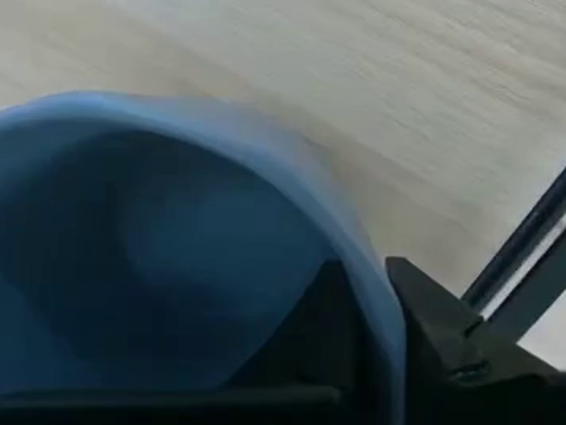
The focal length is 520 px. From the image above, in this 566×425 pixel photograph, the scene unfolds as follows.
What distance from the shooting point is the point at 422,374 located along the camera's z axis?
7.3 centimetres

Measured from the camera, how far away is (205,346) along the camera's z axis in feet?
0.495

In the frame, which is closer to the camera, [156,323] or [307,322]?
[307,322]

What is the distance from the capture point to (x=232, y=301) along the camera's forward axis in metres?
0.155

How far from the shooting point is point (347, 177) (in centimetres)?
16.5

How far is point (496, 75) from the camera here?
0.474ft

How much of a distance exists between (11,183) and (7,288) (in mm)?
26

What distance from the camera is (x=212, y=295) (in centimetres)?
15.5

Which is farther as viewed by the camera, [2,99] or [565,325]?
[565,325]

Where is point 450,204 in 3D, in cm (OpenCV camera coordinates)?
(5.4, -0.3, 16.4)

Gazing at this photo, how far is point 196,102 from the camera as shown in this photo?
0.437 feet

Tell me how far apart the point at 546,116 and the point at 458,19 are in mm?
39

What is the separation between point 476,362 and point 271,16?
0.380ft

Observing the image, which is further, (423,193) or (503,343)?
(423,193)

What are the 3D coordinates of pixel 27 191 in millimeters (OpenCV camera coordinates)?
(-56, -5, 116)

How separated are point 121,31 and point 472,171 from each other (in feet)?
0.380

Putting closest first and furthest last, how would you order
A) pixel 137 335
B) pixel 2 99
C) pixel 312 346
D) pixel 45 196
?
pixel 312 346 < pixel 45 196 < pixel 137 335 < pixel 2 99

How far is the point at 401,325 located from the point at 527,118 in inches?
3.82

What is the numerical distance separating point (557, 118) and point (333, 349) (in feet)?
0.384

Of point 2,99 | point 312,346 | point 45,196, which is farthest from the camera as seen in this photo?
point 2,99

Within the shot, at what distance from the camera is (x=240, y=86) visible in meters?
0.158

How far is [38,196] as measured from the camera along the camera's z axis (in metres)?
0.119

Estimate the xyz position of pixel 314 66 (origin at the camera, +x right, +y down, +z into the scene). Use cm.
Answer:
(0.9, -4.4, 15.2)
